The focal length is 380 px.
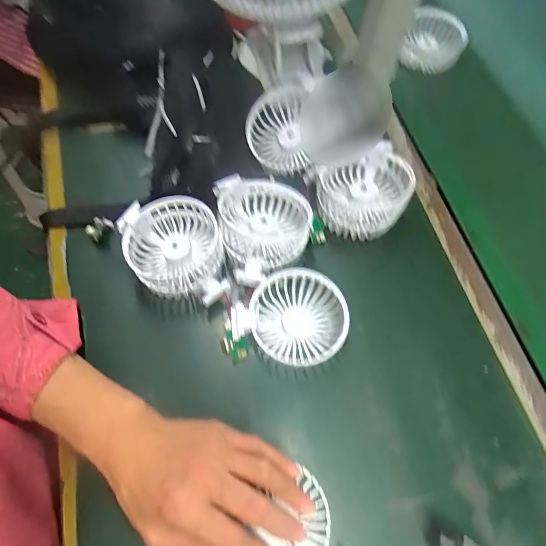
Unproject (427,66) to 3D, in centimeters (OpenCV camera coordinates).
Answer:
(20.6, -27.5, 54.3)

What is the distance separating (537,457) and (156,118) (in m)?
0.470

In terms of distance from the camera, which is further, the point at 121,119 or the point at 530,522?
the point at 121,119

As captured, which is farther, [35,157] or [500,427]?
[35,157]

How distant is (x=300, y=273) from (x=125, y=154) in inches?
10.51

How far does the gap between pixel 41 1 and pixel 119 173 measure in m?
0.260

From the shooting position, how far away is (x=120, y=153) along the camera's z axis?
1.511ft

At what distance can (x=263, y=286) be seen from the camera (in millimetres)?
357

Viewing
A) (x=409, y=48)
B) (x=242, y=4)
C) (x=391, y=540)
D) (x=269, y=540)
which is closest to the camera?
(x=269, y=540)

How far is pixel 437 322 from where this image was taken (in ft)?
1.221

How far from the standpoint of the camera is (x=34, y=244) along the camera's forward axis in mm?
1243

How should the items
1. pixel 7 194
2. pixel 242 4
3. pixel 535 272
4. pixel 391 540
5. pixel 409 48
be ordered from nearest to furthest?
pixel 391 540 < pixel 242 4 < pixel 409 48 < pixel 535 272 < pixel 7 194

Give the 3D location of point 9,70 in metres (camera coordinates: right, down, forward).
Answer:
(-0.515, -0.393, 0.742)

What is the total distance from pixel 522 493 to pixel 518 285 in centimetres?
74.0

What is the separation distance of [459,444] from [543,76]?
0.865m

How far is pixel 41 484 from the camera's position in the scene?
286mm

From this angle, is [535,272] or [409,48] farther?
[535,272]

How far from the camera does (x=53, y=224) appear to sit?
1.345ft

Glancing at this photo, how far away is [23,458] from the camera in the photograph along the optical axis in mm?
280

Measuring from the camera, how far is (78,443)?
27.0 centimetres

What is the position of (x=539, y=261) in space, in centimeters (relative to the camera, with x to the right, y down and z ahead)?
(63.0, -2.3, 93.1)

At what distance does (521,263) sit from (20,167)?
52.65 inches

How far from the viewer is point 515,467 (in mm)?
316
